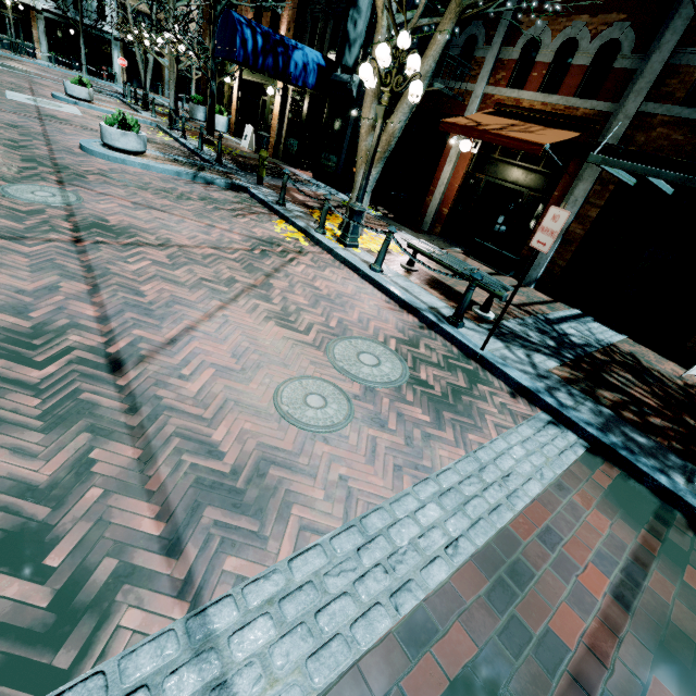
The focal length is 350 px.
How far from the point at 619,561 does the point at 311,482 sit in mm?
2519

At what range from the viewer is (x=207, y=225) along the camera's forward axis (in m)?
6.67

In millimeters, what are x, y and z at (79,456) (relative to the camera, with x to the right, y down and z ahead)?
(-1747, 705, 2268)

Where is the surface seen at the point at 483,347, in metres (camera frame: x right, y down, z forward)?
(1.93, -0.01, 4.96)

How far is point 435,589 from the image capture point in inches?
85.7

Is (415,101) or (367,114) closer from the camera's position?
(415,101)

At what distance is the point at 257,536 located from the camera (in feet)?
7.07

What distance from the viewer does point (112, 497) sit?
6.93ft

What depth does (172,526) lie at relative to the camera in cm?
207

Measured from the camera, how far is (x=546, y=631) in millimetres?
2156

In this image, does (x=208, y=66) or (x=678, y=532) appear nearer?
(x=678, y=532)

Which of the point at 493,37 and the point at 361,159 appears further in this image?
the point at 493,37

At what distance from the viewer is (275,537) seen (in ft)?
7.15

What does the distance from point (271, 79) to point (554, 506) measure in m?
20.0

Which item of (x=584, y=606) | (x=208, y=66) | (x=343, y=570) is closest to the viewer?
(x=343, y=570)

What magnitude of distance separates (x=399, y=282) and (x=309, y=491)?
15.8ft

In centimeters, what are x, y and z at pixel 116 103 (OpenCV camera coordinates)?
(-1271, -1343, 1914)

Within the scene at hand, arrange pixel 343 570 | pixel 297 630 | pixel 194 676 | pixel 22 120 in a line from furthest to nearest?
pixel 22 120 → pixel 343 570 → pixel 297 630 → pixel 194 676

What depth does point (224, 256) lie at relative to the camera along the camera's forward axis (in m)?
5.67

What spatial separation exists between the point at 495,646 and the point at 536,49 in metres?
12.6

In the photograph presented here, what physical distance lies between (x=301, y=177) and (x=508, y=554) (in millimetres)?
15010

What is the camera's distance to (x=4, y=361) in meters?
2.72

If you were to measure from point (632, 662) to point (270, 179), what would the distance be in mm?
13118
